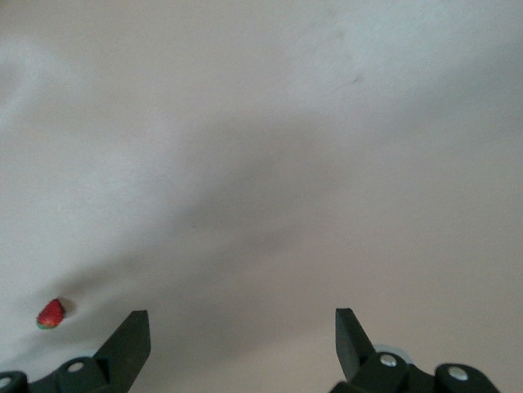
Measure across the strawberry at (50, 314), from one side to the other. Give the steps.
Real size ≈ 2.9 cm
Edges: (44, 308), (59, 323)
Size in pixels = √((59 - 44)² + (323 - 308)²) = 21 px
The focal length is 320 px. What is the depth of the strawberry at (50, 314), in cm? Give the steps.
Depth = focal length · real size / size in pixels = 320 · 2.9 / 21 = 44.2 cm
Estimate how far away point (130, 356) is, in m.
0.127
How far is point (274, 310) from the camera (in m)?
0.422
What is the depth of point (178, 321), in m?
0.445
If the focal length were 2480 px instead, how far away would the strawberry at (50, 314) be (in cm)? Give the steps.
Depth = focal length · real size / size in pixels = 2480 · 2.9 / 21 = 342.5 cm
